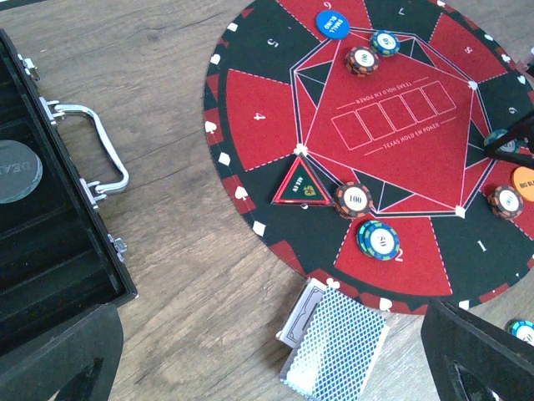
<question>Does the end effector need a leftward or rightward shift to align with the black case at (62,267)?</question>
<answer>left</answer>
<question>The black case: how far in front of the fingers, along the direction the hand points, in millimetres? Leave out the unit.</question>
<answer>159</answer>
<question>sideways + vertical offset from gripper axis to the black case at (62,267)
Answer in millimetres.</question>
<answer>181 to the left, then 97 down</answer>
